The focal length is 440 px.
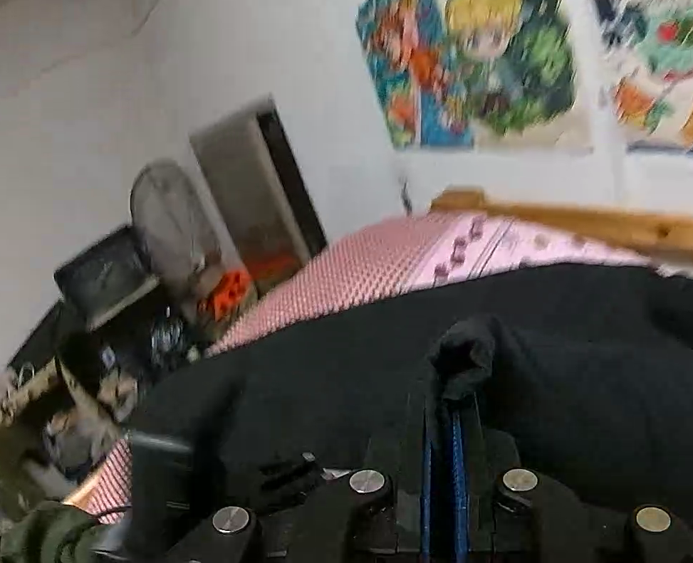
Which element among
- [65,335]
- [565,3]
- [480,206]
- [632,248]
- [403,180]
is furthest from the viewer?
[65,335]

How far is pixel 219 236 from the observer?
7.752 feet

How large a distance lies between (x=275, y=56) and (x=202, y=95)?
0.676m

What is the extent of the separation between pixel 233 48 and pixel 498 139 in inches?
43.40

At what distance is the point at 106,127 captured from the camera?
190.9 centimetres

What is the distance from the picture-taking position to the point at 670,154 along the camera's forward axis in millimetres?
552

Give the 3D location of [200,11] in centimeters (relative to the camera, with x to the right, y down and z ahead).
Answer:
(-64.8, -107.4, 147.6)

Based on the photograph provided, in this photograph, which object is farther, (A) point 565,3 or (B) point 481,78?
(B) point 481,78

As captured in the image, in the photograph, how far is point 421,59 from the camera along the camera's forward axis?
2.808ft

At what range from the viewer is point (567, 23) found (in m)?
0.578

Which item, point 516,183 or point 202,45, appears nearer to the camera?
point 516,183

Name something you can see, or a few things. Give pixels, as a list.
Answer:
- jacket (679, 428)

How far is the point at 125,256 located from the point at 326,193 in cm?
123.4

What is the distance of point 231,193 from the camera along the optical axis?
6.387ft

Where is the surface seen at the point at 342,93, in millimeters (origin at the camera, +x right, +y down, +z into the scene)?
(-25, -503, 1112)

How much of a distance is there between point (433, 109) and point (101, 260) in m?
1.776

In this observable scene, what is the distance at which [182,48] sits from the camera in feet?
5.666

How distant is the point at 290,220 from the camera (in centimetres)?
150.4
